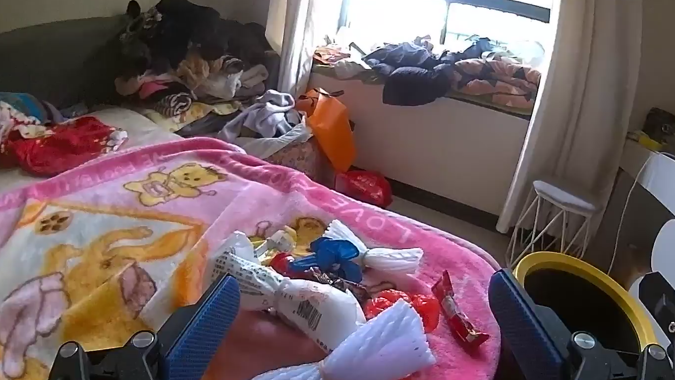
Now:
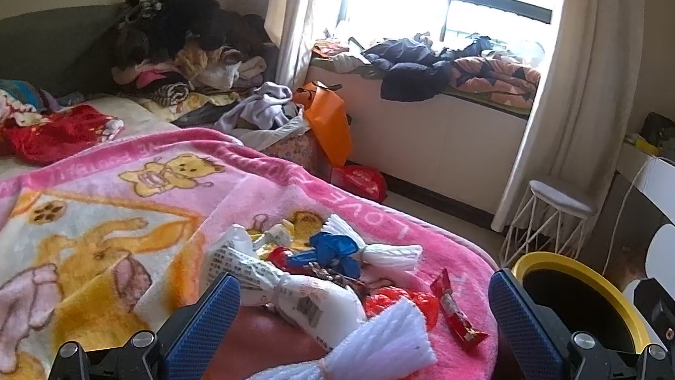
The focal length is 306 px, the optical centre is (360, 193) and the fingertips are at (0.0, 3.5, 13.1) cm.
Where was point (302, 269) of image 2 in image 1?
[303, 274]
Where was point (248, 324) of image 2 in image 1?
[251, 328]
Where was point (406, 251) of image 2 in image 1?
[407, 254]
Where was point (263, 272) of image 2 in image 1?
[264, 277]
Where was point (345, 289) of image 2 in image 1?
[345, 293]
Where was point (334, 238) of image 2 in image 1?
[335, 243]
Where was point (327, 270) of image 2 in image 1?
[328, 274]
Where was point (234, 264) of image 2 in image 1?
[236, 270]
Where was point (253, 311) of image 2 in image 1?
[255, 315]
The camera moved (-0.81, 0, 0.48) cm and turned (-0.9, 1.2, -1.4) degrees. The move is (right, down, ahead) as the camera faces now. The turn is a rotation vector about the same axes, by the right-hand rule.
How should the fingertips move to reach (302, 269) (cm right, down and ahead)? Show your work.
In image 1: (303, 274)
Lens distortion: small
Corrected for the turn = (303, 274) rotated by (0.9, -1.2, 1.4) degrees = (295, 268)
Disparity in x = 295 - 302 = -7 px, too small to triangulate
Depth by eye ~ 31.1 cm
Right of the camera ~ -6.2 cm
Down from the camera ~ 8.0 cm
Offset = (right, down, depth) - fingertips = (-6.2, 8.0, 31.1) - (0.0, 3.5, 13.1) = (-6.2, 4.5, 18.0) cm
Is that point where the fingertips would close? no
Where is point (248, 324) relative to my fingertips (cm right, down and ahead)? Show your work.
In image 1: (251, 328)
Lens distortion: too large to triangulate
Depth by eye ~ 25.2 cm
Right of the camera ~ -10.4 cm
Down from the camera ~ 12.1 cm
Offset = (right, down, depth) - fingertips = (-10.4, 12.1, 25.2) - (0.0, 3.5, 13.1) = (-10.4, 8.6, 12.1) cm
Is that point where the fingertips would close? no
